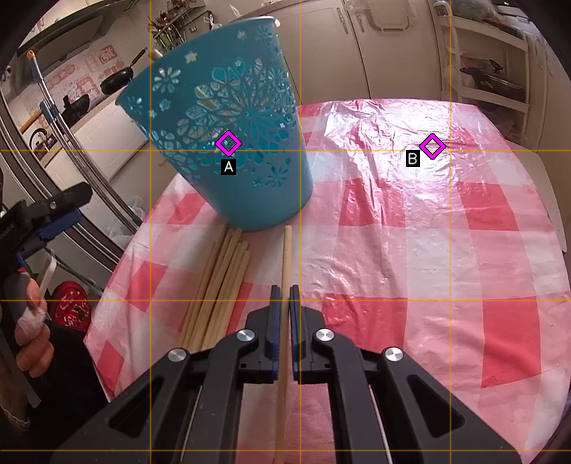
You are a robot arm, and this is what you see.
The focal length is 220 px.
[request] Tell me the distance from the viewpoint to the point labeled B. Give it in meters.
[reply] 0.188
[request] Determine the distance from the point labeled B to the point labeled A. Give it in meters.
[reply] 0.212
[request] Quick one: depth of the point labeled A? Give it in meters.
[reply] 0.126
